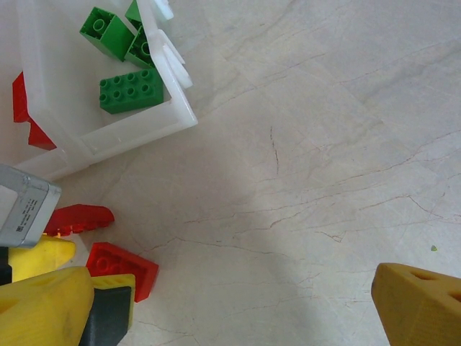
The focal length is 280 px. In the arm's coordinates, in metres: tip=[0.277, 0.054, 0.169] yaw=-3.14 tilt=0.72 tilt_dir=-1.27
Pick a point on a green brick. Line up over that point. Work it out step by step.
Green brick: pixel (138, 54)
Going straight down, the gripper lands at: (276, 254)
Offset right in the image: about -0.128 m
Offset up in the image: about 0.196 m
Image right, in the arm's axes = (cos(yaw), sin(yaw)) = (cos(-3.14), sin(-3.14)) = (-1.000, -0.002)
Image up, in the arm's axes = (-sin(yaw), cos(yaw)) = (0.002, -1.000)
Move = offset right * image right + offset up * image up = -0.128 * (-1.000, -0.002) + 0.196 * (0.002, -1.000) = (0.128, -0.196) m
Goal = tip + move = (0.277, 0.054) + (0.128, -0.196) = (0.405, -0.142) m
Distance to move = sqrt(0.128^2 + (-0.196)^2) = 0.234 m
Already lined up (within 0.02 m)? 0.234 >= 0.02, so no
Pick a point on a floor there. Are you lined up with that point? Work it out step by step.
Floor there: pixel (315, 173)
Going straight down, the gripper lands at: (276, 254)
Offset right in the image: about 0.037 m
Offset up in the image: about 0.068 m
Image right, in the arm's axes = (cos(yaw), sin(yaw)) = (cos(-3.14), sin(-3.14)) = (-1.000, -0.002)
Image up, in the arm's axes = (-sin(yaw), cos(yaw)) = (0.002, -1.000)
Move = offset right * image right + offset up * image up = 0.037 * (-1.000, -0.002) + 0.068 * (0.002, -1.000) = (-0.037, -0.068) m
Goal = tip + move = (0.277, 0.054) + (-0.037, -0.068) = (0.240, -0.014) m
Distance to move = sqrt((-0.037)^2 + (-0.068)^2) = 0.077 m
Lined up (within 0.02 m)? 0.077 >= 0.02, so no
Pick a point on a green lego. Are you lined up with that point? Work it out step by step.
Green lego: pixel (103, 29)
Going straight down, the gripper lands at: (276, 254)
Offset right in the image: about -0.158 m
Offset up in the image: about 0.219 m
Image right, in the arm's axes = (cos(yaw), sin(yaw)) = (cos(-3.14), sin(-3.14)) = (-1.000, -0.002)
Image up, in the arm's axes = (-sin(yaw), cos(yaw)) = (0.002, -1.000)
Move = offset right * image right + offset up * image up = -0.158 * (-1.000, -0.002) + 0.219 * (0.002, -1.000) = (0.158, -0.219) m
Goal = tip + move = (0.277, 0.054) + (0.158, -0.219) = (0.435, -0.165) m
Distance to move = sqrt(0.158^2 + (-0.219)^2) = 0.270 m
Lined up (within 0.02 m)? 0.270 >= 0.02, so no
